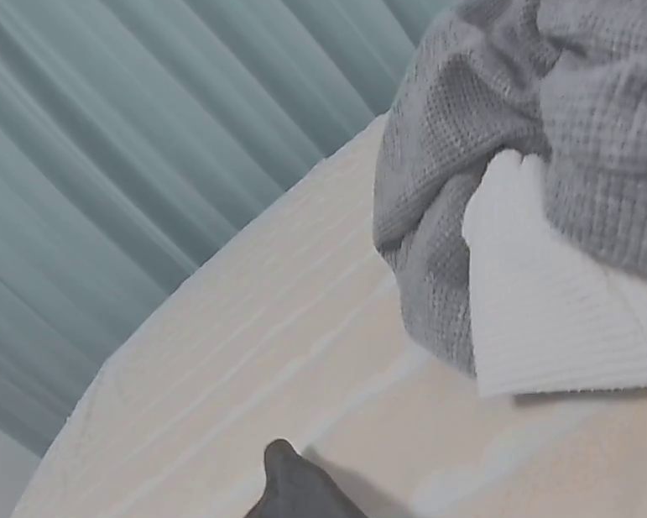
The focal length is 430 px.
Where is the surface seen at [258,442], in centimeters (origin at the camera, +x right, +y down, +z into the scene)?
(-4.0, 10.3, 23.7)

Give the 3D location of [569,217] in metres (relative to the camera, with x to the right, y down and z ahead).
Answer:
(0.057, -0.012, 0.094)

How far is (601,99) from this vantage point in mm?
79

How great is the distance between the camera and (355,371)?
0.724 ft

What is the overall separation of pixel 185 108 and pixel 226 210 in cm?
33.5

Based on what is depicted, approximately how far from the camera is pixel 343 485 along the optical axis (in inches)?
6.25

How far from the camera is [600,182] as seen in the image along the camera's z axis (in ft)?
0.266

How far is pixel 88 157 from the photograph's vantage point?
1.415 metres

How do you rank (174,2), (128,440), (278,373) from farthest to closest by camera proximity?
(174,2)
(128,440)
(278,373)

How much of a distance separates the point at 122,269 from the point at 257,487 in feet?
4.999

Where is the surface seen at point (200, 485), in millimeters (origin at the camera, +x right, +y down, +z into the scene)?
(-83, 138, 251)

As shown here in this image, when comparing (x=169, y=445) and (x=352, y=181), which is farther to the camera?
(x=352, y=181)

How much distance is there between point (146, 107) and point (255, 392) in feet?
4.232

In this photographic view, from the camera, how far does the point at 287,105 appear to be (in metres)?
1.303

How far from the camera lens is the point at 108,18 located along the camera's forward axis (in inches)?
48.91

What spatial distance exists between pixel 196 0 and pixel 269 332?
1.213 metres

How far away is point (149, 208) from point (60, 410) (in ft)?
3.930

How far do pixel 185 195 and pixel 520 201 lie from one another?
4.633ft

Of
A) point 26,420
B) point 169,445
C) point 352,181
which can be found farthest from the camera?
point 26,420

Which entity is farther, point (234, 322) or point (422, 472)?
point (234, 322)

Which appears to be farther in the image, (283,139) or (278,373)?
(283,139)

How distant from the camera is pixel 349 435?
18.2 cm

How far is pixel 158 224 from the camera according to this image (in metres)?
1.478
